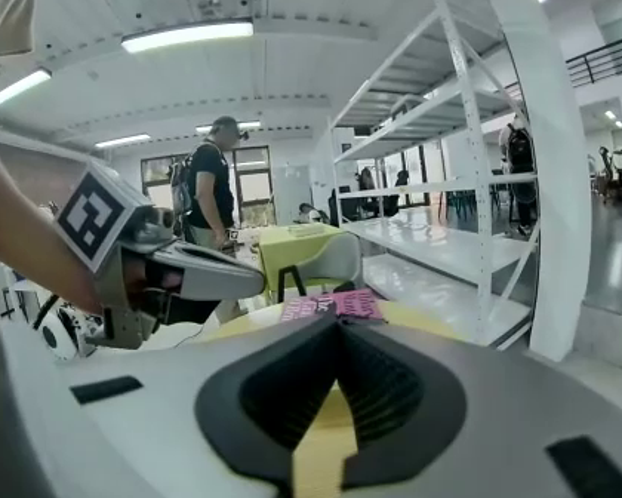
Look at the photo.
Operator: I want the one farther from the camera, the spot at pixel (x=163, y=107) or the spot at pixel (x=382, y=277). Tell me briefly.
Robot: The spot at pixel (x=163, y=107).
Operator: the spot at pixel (x=319, y=193) vs the spot at pixel (x=262, y=20), which is further away
Tell me briefly.
Robot: The spot at pixel (x=319, y=193) is more distant.
Operator: Report the point-to-point distance between the spot at pixel (x=163, y=107) and the spot at pixel (x=465, y=263). Answer in metres. Round it. Tell me briefly.
Robot: I get 4.7 m.
Operator: what depth is the spot at pixel (x=465, y=263) at
Answer in metres. Round it. Tell me briefly.
Robot: The camera is 1.0 m from the spot at pixel (x=465, y=263).
Operator: Now find how far the spot at pixel (x=191, y=282) is from the spot at pixel (x=319, y=193). Answer in metres. Round it. Tell me briefly.
Robot: Approximately 5.0 m.
